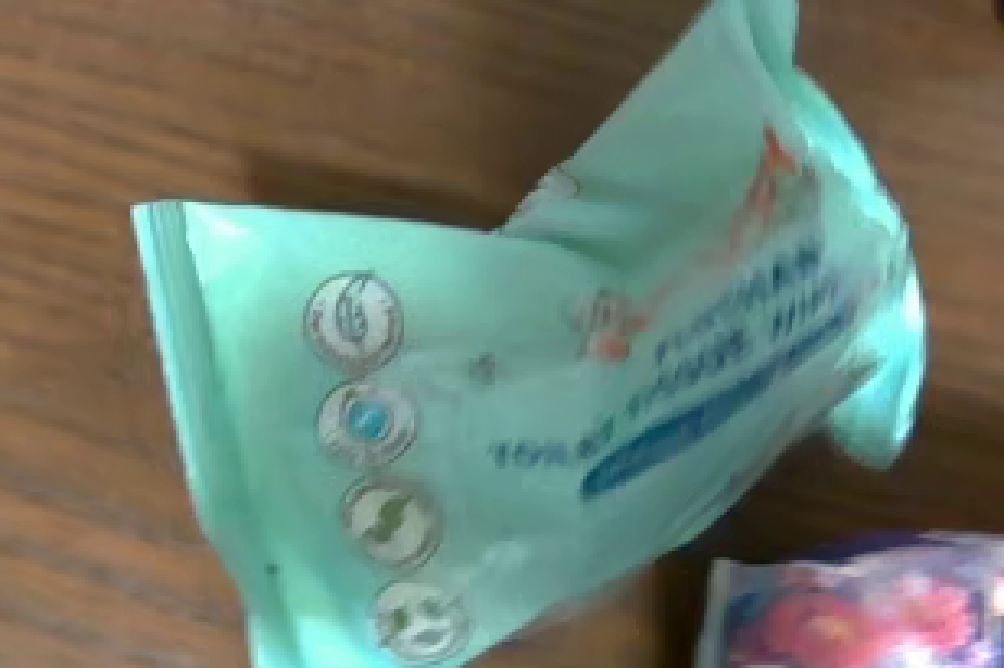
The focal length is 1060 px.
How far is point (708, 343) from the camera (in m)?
0.143
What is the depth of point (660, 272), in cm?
14.6
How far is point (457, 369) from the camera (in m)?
0.144
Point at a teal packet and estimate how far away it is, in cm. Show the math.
Location: (487, 412)
Edges: (197, 500), (897, 216)
Span in pixels = √((897 - 197)² + (500 - 216)²) = 755 px
Actual span ≈ 10.4 cm
Distance from the camera = focal length · actual span / span in pixels = 1060 · 10.4 / 755 = 14.6 cm
